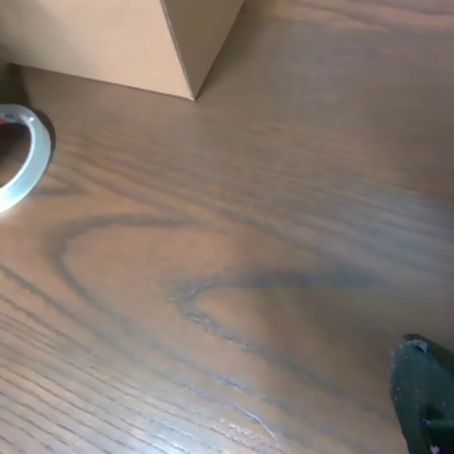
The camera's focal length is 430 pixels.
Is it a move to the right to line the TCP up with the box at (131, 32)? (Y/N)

N.

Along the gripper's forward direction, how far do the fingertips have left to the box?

22.7 centimetres.

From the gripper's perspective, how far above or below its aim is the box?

Up by 6.3 centimetres.

